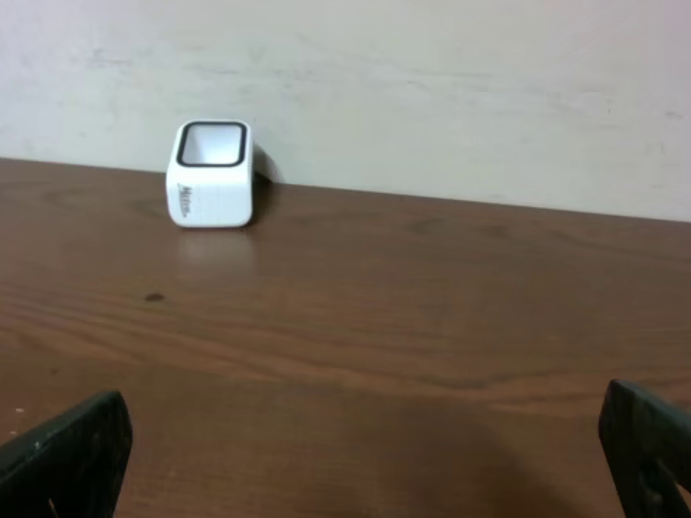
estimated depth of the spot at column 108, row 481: 88 millimetres
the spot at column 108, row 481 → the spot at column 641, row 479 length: 98 millimetres
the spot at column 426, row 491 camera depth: 257 millimetres
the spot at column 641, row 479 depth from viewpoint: 83 millimetres
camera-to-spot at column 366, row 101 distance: 542 millimetres
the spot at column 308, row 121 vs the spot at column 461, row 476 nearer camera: the spot at column 461, row 476
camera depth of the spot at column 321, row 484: 259 millimetres
